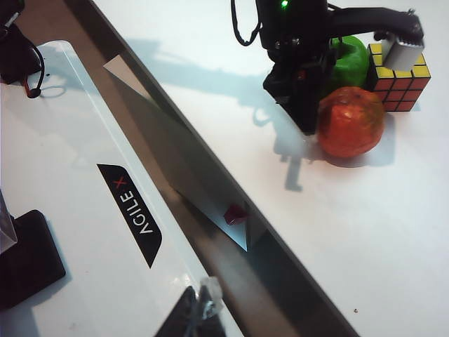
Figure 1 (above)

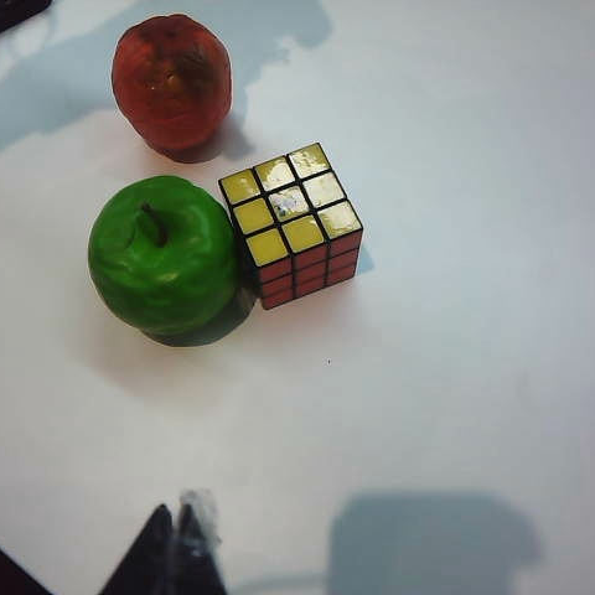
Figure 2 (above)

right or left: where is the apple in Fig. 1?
right

